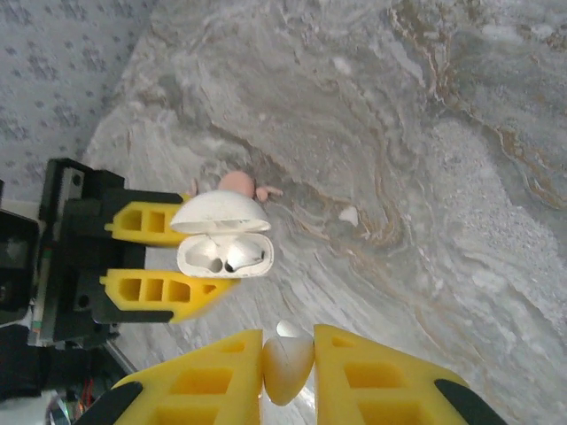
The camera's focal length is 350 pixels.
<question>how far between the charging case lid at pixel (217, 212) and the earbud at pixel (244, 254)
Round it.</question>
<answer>2 centimetres.</answer>
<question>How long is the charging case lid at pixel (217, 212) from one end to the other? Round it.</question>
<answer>4 centimetres.</answer>
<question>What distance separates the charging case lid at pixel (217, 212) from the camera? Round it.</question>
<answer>15 centimetres.</answer>
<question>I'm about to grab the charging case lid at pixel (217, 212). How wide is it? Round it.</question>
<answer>2 centimetres.</answer>
